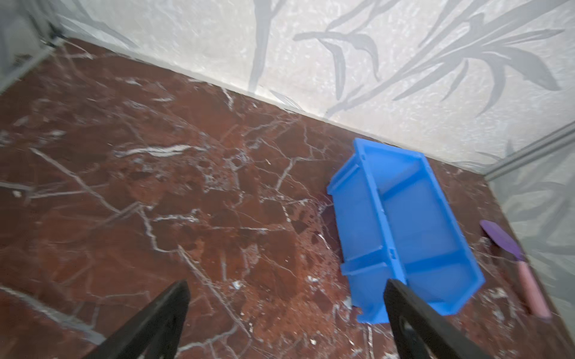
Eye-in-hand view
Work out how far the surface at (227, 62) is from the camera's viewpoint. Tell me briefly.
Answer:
17.4 in from the camera.
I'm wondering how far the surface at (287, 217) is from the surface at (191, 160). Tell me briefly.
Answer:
It's about 7.2 in.
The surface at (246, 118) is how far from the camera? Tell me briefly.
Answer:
Looks like 16.7 in.
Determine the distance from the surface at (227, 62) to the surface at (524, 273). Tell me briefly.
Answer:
Close to 31.3 in.
